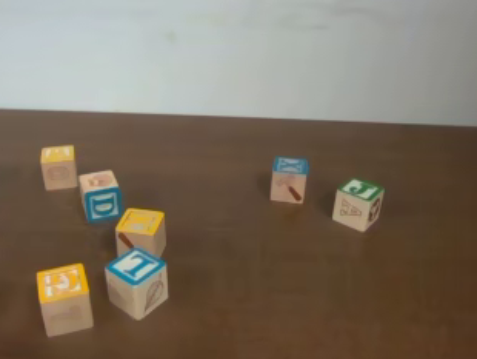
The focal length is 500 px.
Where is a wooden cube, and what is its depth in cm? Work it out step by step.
Location: (62, 282)
Edge pixels: (58, 268), (71, 332)
Apparent size = √((71 − 58)² + (332 − 268)²) = 65 px
Actual size ≈ 4.2 cm
Distance = focal length × actual size / apparent size = 500 × 4.2 / 65 = 32.3 cm
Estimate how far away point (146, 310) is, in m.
0.338
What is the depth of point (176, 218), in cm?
44.4
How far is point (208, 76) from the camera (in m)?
0.623
